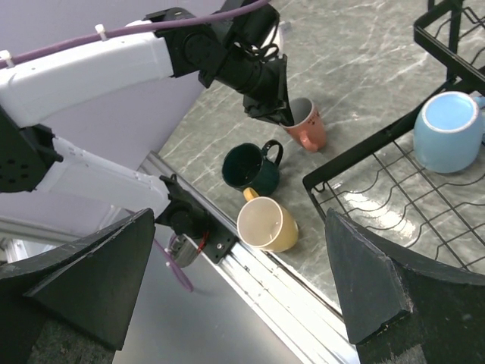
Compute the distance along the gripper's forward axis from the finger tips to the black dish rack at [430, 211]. Along the tool axis, the black dish rack at [430, 211] sits beyond the tool tip by 0.169 meters.
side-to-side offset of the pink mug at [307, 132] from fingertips Taken left-right from the claw, the pink mug at [307, 132] is located 0.104 meters to the right.
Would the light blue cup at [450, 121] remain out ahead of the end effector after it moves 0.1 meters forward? Yes
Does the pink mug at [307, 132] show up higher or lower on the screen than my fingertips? In the image, the pink mug at [307, 132] appears higher than the fingertips.
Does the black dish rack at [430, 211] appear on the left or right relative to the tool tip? To center on the black dish rack at [430, 211], the arm must translate right.
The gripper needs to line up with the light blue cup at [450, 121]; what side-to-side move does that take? Lining my fingers up with the light blue cup at [450, 121] takes a sideways move of 0.247 meters to the right.
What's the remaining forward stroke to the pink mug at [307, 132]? Moving straight along its axis, the tool tip reaches the level of the pink mug at [307, 132] after 0.312 meters.
